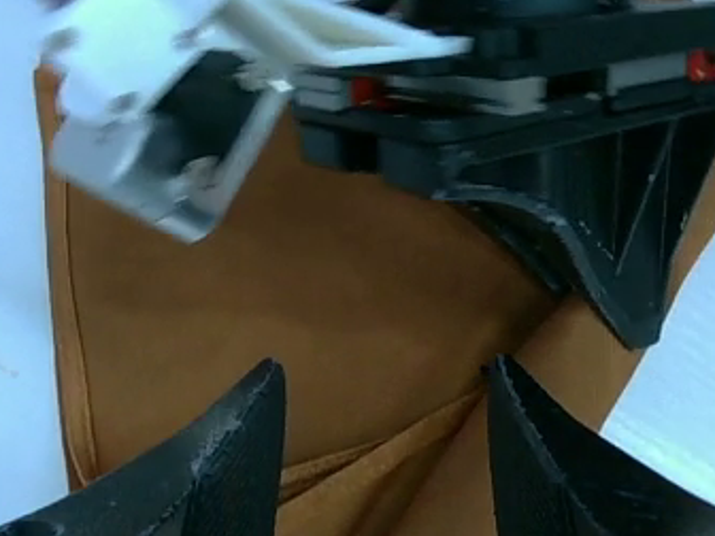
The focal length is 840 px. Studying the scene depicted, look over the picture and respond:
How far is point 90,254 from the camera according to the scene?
0.280 metres

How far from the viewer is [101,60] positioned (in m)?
0.137

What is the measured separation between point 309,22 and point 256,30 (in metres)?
0.010

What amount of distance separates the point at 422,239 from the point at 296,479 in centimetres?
8.8

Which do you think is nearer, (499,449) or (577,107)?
(499,449)

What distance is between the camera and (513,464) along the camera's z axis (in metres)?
0.112

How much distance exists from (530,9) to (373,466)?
14.2cm

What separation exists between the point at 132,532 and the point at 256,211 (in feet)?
0.694

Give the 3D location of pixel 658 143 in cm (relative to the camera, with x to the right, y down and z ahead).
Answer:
(7.7, -3.2, 20.9)

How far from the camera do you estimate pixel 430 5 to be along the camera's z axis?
186 millimetres

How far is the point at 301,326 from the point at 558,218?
0.340ft

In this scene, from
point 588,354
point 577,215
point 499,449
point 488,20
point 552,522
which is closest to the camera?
point 552,522

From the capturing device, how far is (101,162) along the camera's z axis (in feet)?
0.476

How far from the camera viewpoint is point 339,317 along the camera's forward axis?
27.1cm

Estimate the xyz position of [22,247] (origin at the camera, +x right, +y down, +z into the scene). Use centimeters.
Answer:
(-11.3, -0.7, 28.5)

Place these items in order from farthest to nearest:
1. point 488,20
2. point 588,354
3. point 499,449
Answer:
point 588,354
point 488,20
point 499,449

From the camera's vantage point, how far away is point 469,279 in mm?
273

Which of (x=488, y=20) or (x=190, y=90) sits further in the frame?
(x=488, y=20)

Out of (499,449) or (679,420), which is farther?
(679,420)

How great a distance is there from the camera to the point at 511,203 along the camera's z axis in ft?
0.609

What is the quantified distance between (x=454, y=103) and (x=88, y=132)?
72 millimetres

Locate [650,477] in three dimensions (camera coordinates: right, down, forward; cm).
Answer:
(3.3, 2.4, 9.3)

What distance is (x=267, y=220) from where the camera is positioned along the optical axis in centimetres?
28.3
